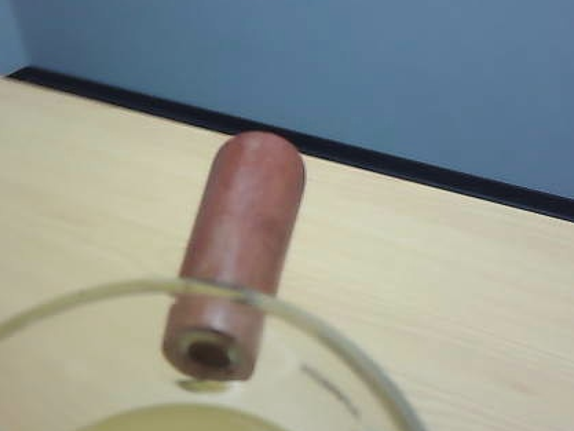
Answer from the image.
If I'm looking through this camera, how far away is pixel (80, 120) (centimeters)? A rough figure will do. The camera is 70 cm from pixel (80, 120).
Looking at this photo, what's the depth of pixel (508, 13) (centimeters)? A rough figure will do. Close to 151 cm.
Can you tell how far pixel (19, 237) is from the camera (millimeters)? Looks like 533 mm.
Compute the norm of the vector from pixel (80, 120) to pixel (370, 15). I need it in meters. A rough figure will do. Just about 1.14 m.
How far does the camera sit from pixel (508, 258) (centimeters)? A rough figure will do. The depth is 51 cm.
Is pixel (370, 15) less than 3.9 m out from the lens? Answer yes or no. yes
